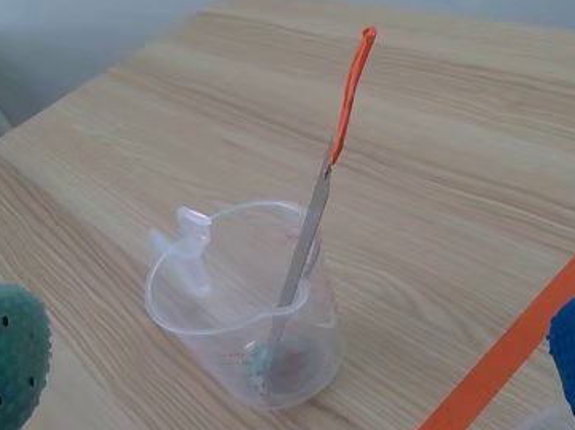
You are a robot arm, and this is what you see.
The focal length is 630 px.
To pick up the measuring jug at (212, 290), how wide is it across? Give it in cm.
9.0 centimetres
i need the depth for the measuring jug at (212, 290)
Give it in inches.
14.0 inches
